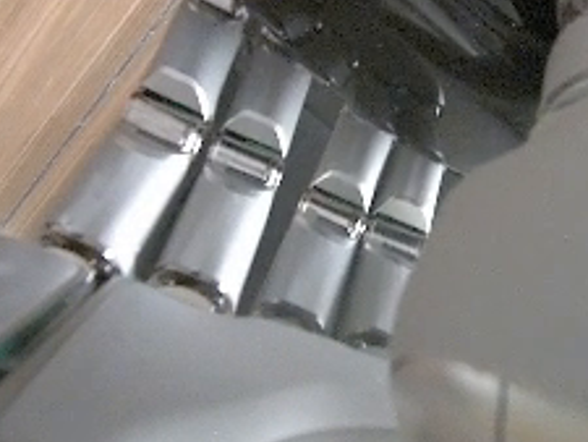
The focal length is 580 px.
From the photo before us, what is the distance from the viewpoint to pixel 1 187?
470 millimetres

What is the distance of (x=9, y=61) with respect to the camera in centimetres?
32.1

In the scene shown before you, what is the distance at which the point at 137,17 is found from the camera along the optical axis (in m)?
0.46

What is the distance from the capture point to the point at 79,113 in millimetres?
519

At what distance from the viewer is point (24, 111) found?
15.72 inches
